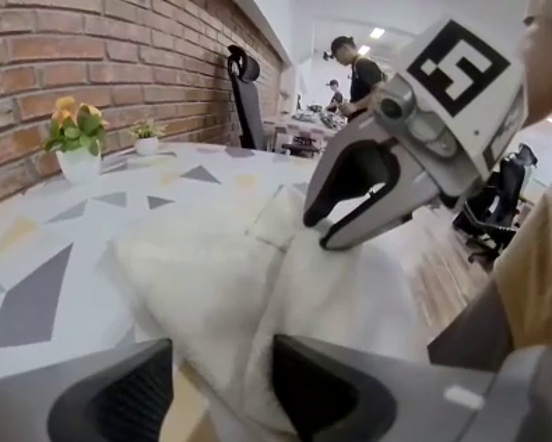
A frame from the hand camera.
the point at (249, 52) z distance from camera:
122.6cm
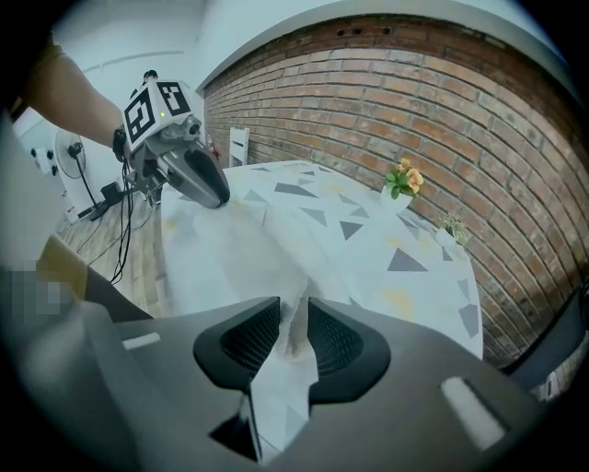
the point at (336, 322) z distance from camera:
6.8cm
